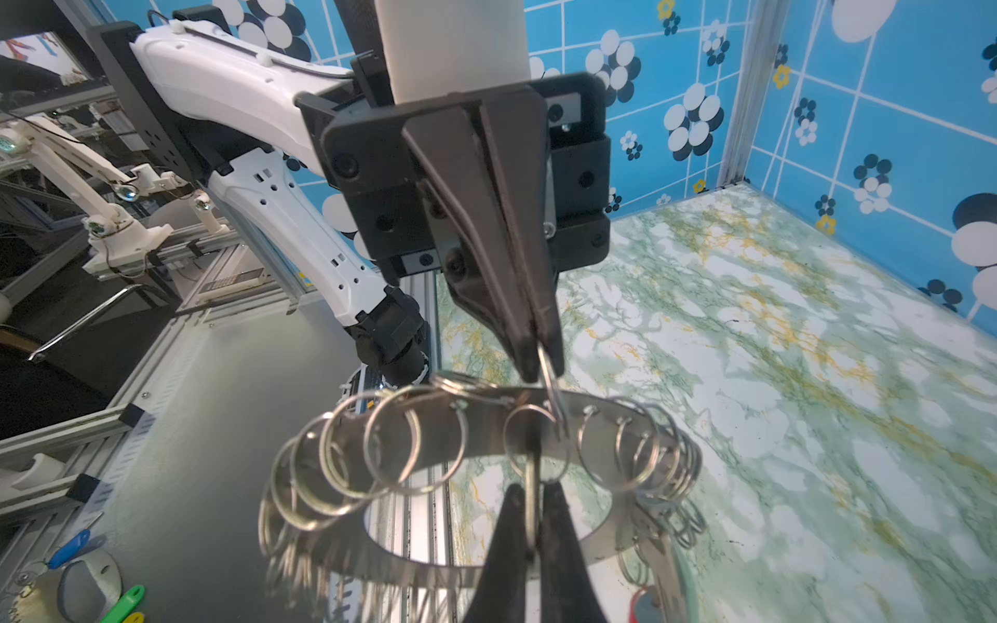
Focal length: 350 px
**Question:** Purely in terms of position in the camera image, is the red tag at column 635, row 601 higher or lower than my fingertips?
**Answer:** lower

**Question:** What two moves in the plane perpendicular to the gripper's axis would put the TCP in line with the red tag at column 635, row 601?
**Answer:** right by 0.102m, down by 0.292m

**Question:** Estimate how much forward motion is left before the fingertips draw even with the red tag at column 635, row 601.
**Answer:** 0.110m

